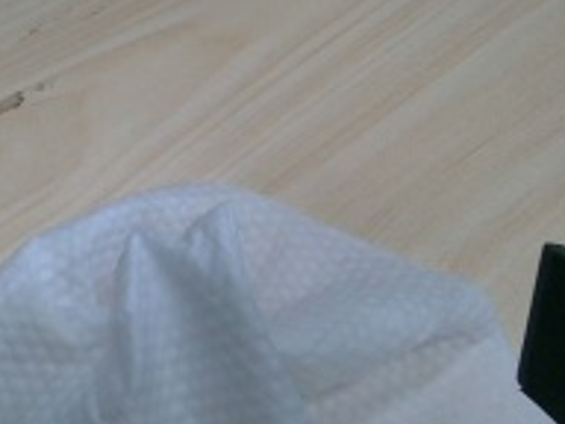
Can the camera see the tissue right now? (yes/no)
yes
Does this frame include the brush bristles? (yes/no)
no
